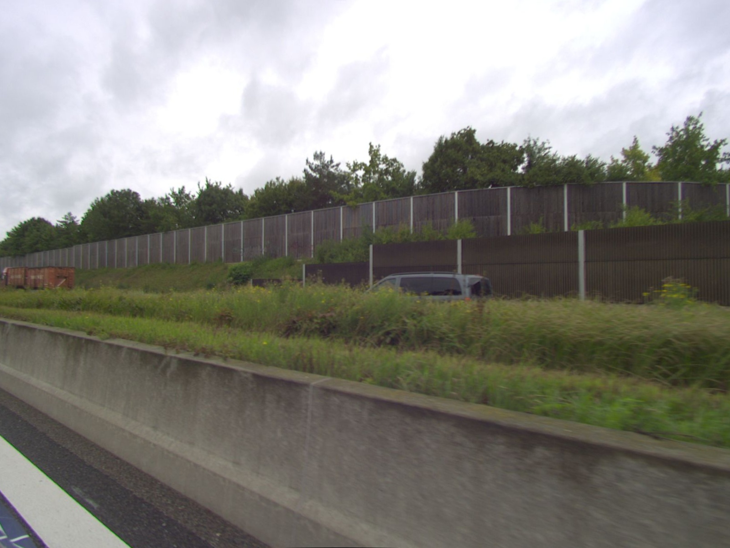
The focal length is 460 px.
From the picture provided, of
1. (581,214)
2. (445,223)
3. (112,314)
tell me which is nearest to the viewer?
(112,314)

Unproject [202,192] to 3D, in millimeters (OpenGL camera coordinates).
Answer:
(-23385, 11455, -64253)

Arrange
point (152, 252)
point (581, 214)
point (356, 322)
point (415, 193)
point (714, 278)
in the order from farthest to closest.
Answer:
point (152, 252), point (415, 193), point (581, 214), point (714, 278), point (356, 322)

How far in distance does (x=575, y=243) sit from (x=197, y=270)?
4759cm

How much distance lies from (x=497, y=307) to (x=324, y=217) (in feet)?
137

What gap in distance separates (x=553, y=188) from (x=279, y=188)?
3007 centimetres

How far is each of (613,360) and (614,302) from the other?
1.46 m

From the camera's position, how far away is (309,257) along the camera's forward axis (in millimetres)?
46863

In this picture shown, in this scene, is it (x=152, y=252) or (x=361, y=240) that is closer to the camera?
(x=361, y=240)

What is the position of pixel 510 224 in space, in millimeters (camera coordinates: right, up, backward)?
(11151, 3677, -35646)

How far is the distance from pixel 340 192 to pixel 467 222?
19191 mm

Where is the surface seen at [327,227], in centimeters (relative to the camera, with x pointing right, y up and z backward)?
(-379, 456, -4536)

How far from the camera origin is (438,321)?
4.28 meters

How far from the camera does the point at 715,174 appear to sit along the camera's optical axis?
116ft

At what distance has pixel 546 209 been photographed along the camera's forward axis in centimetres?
3501

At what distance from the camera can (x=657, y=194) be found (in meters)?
34.2

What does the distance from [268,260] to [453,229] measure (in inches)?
918

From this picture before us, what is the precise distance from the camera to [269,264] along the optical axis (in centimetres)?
4831

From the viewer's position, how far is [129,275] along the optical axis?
220ft

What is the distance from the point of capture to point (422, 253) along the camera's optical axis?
26.0 meters

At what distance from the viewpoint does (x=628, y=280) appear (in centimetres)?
1983

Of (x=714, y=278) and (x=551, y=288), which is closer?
(x=551, y=288)
